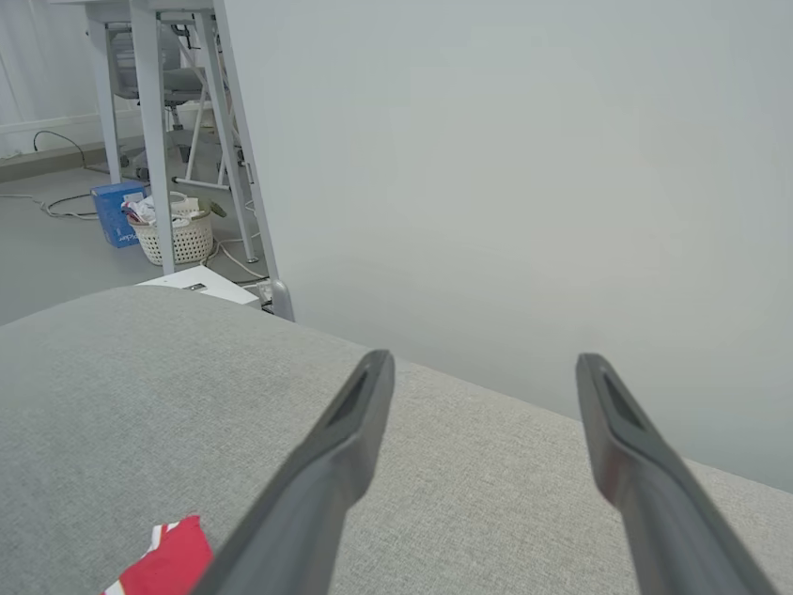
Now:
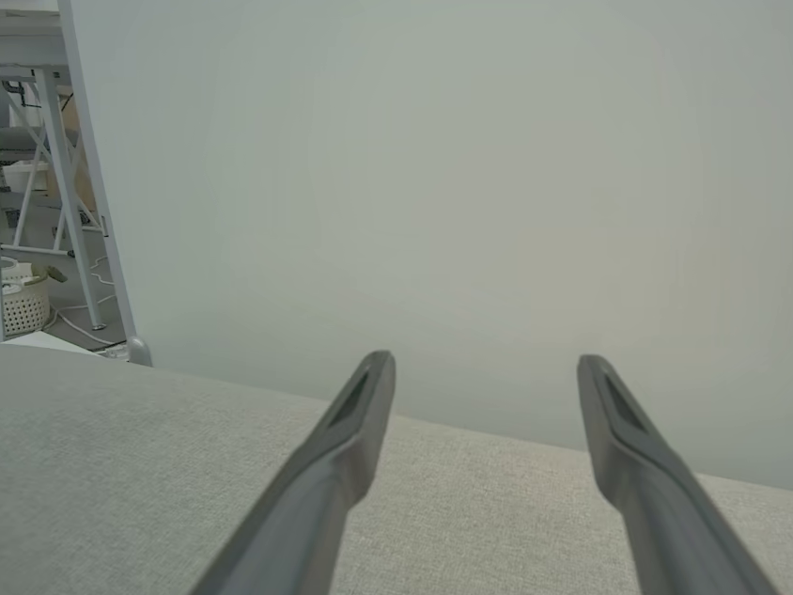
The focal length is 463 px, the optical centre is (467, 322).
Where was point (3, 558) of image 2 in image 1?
[137, 526]
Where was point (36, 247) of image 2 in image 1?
[203, 181]
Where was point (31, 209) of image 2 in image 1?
[200, 145]
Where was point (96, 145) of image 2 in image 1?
[241, 92]
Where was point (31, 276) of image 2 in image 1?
[198, 211]
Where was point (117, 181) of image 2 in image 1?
[260, 129]
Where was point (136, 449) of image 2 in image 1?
[262, 419]
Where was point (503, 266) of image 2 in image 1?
[658, 238]
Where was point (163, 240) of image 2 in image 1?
[300, 189]
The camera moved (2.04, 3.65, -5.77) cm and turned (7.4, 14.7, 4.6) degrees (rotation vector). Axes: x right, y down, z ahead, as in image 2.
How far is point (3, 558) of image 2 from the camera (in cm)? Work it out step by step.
Match in image 1: (137, 526)
Lens distortion: too large to triangulate
Estimated depth ≈ 26.0 cm
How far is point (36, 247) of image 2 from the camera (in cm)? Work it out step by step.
Match in image 1: (203, 181)
Lens distortion: too large to triangulate
Estimated depth ≈ 210.5 cm
